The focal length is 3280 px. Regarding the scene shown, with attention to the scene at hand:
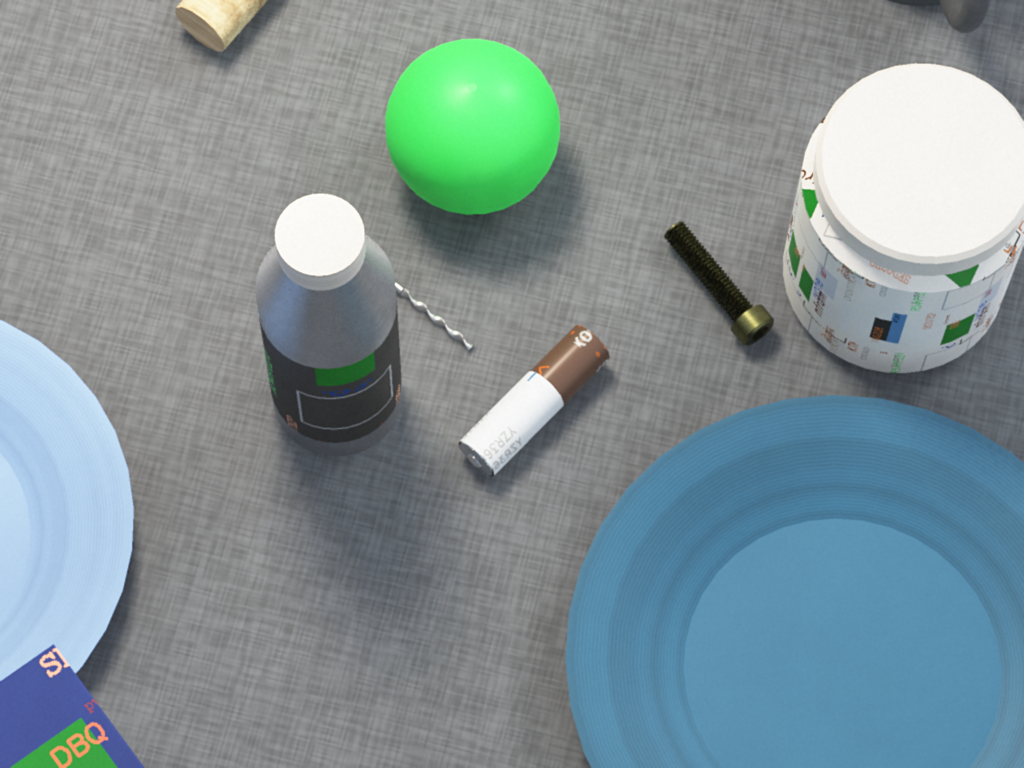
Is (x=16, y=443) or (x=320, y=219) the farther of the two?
(x=16, y=443)

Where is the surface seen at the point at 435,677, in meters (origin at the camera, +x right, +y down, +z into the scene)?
(-0.028, 0.108, 1.205)

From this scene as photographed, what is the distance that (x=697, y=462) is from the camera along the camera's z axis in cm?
121.9

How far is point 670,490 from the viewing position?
1216 mm

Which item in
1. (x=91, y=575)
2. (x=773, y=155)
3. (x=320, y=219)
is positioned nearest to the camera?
(x=320, y=219)

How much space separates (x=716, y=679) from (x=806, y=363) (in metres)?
0.132

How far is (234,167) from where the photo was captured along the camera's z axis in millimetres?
1279

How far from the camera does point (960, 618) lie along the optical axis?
1.211 metres

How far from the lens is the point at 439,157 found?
1.222m

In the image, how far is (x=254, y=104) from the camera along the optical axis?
1289mm

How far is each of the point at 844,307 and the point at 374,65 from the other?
221 millimetres

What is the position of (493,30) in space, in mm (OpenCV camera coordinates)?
(-7, -140, 1302)

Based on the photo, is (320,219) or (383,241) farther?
(383,241)

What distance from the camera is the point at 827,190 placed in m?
1.164

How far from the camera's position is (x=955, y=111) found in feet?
3.856

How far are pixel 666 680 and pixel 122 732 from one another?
0.199m

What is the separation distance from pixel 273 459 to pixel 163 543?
0.052 metres
